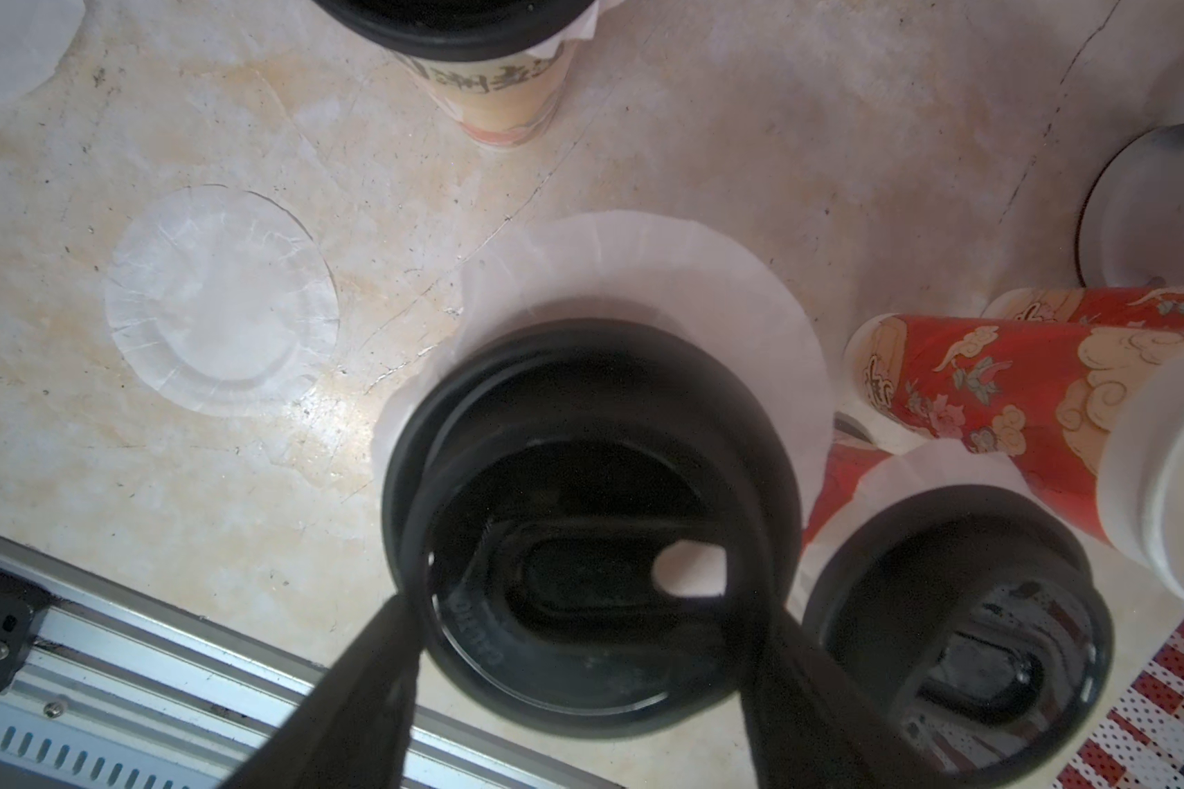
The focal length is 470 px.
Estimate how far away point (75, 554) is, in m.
0.280
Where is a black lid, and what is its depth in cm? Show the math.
Position in the image: (590, 447)
Edge pixels: (508, 338), (683, 717)
Size in pixels = sqrt((683 - 508)^2 + (717 - 338)^2) = 417 px
Actual size ≈ 7.9 cm
Distance = focal length * actual size / size in pixels = 470 * 7.9 / 417 = 8.9 cm
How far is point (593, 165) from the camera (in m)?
0.268
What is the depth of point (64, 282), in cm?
25.2
